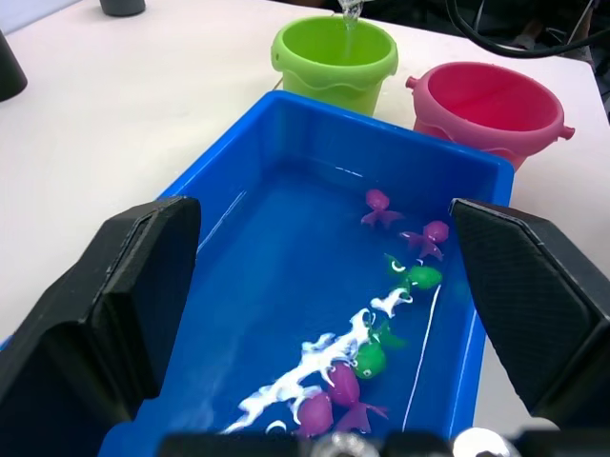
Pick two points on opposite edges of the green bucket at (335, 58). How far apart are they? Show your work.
Real size ≈ 10.3 cm
Opposite edges: (274, 40), (389, 75)
Apparent size = √((389 - 274)² + (75 - 40)²) = 120 px
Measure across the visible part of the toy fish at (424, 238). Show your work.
Real size ≈ 3.2 cm
Opposite edges: (399, 236), (443, 241)
Apparent size = √((443 - 399)² + (241 - 236)²) = 44 px
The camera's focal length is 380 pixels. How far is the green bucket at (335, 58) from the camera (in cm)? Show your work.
Distance = focal length · real size / apparent size = 380 · 10.3 / 120 = 32.6 cm
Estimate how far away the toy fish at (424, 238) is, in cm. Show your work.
Distance = focal length · real size / apparent size = 380 · 3.2 / 44 = 27.6 cm
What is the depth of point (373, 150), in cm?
29.6
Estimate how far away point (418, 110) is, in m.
0.289
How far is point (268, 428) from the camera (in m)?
0.196
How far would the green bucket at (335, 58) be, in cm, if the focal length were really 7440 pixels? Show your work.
Distance = focal length · real size / apparent size = 7440 · 10.3 / 120 = 638.6 cm
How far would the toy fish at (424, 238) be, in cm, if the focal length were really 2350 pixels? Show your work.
Distance = focal length · real size / apparent size = 2350 · 3.2 / 44 = 170.9 cm
